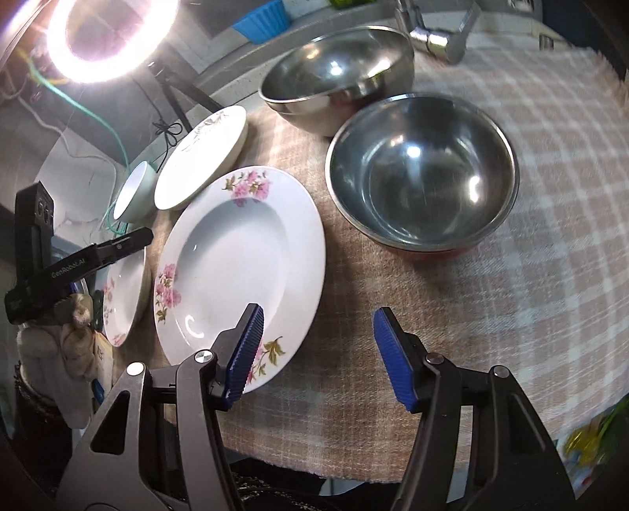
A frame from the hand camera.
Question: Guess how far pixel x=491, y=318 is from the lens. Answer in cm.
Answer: Around 12.4 centimeters

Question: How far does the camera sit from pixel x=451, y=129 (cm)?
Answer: Around 13.6 centimeters

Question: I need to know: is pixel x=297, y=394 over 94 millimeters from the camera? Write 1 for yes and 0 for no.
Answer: 1

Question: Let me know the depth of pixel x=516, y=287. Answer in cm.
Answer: Around 12.1 centimeters

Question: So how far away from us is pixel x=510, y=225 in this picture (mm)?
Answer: Around 136 millimeters

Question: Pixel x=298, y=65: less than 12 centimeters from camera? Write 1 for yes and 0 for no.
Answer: 0

